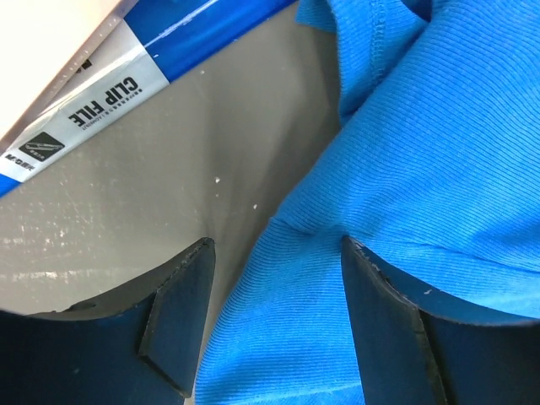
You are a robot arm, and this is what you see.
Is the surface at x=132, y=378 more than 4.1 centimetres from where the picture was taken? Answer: yes
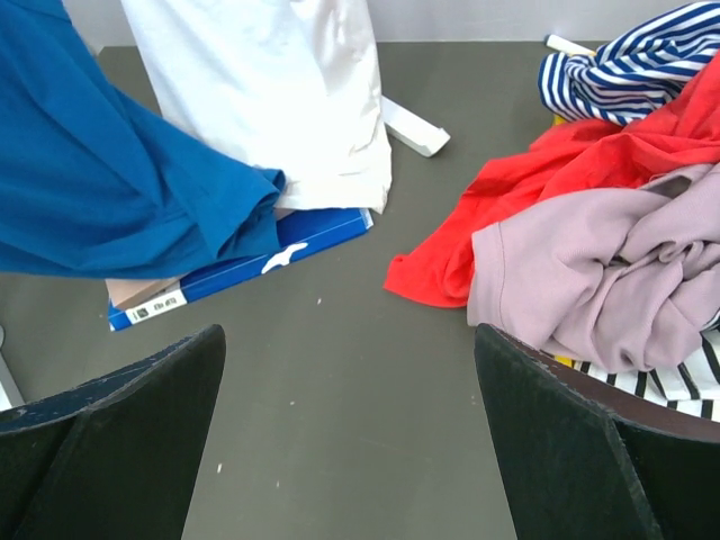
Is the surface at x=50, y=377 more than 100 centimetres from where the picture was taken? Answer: no
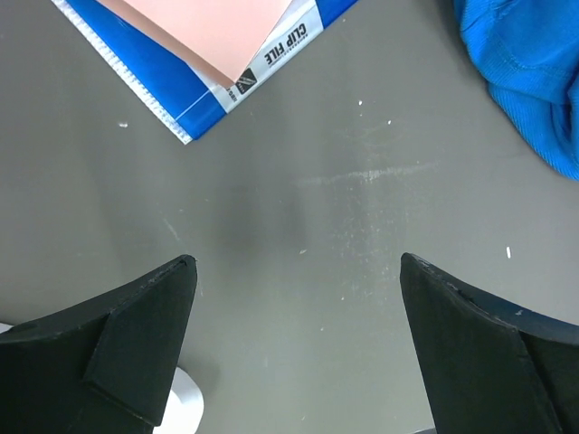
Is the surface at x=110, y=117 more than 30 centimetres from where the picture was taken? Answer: no
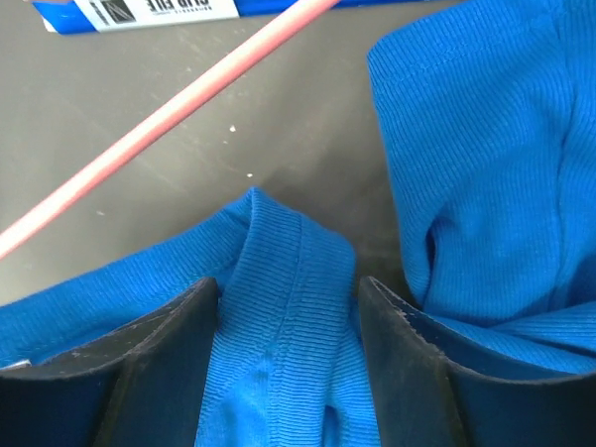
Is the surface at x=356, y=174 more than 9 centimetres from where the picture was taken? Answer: yes
